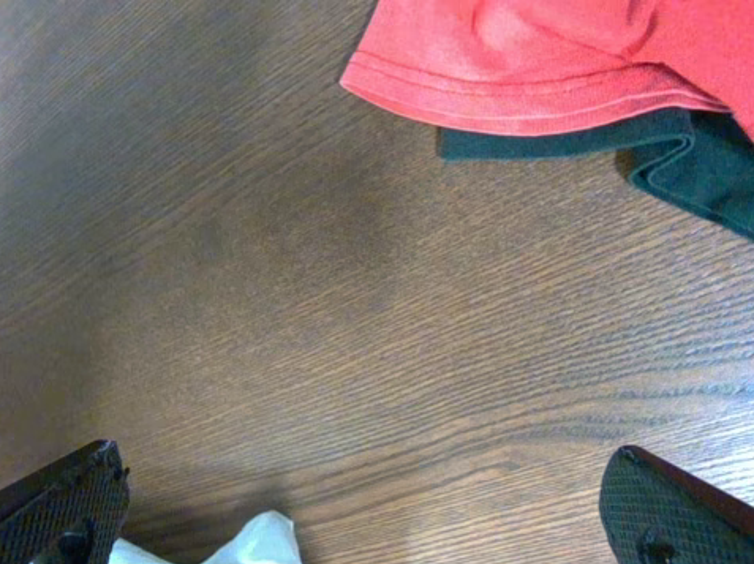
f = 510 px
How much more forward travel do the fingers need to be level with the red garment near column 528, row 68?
15.3 cm
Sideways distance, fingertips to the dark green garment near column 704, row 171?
12.4 cm to the right
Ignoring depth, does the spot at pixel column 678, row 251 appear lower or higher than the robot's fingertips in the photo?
higher
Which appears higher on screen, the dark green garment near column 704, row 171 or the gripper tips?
the dark green garment near column 704, row 171
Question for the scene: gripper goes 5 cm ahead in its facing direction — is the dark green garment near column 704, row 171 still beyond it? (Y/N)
Y
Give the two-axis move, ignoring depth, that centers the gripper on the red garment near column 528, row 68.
6.6 cm to the right; 6.4 cm up
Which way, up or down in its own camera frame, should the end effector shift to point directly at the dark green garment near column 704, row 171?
up
